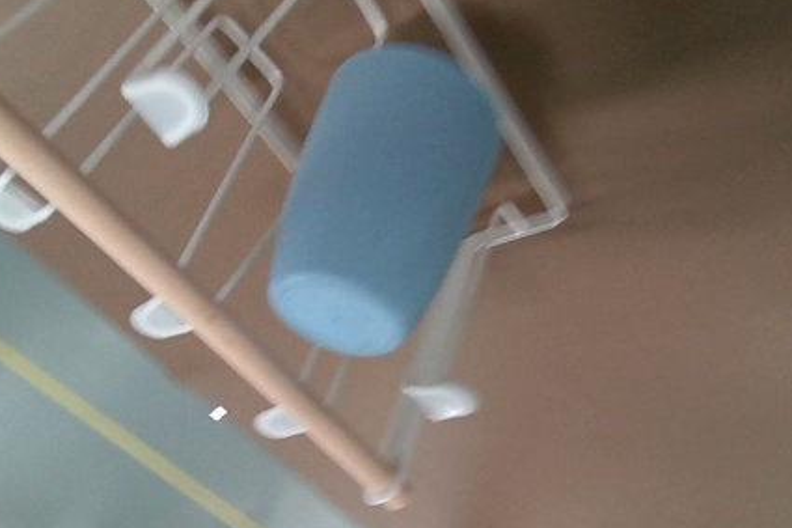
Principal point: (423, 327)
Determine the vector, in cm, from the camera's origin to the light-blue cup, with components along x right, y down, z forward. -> -0.8, -7.3, 28.6
